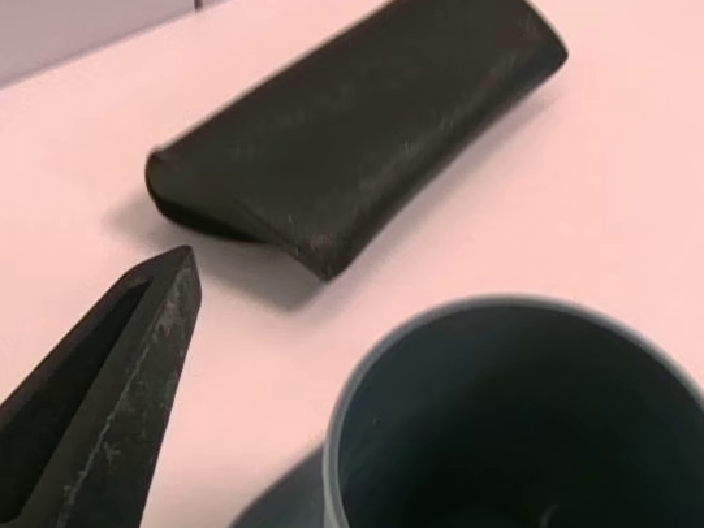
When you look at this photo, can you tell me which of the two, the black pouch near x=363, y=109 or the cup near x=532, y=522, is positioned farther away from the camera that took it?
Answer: It would be the black pouch.
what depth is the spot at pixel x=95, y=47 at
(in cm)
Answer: Maybe 38 cm.
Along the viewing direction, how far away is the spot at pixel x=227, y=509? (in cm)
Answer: About 24 cm from the camera.
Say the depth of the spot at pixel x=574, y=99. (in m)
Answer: That's 0.37 m.
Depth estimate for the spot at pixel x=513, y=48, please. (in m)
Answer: Depth: 0.34 m.
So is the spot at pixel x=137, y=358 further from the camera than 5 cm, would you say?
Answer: yes
